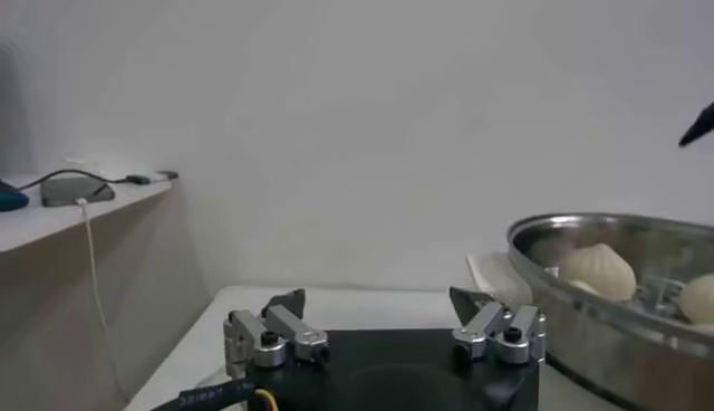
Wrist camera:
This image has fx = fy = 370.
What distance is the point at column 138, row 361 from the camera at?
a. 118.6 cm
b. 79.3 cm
b. 79.3 cm
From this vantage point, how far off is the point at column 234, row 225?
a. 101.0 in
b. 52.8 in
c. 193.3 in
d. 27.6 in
d. 27.6 in
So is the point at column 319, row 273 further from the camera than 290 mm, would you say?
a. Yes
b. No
a. Yes
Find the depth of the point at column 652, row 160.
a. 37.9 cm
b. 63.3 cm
b. 63.3 cm
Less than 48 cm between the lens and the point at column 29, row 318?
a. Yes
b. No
b. No
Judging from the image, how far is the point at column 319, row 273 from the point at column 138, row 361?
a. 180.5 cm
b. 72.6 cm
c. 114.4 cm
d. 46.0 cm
d. 46.0 cm
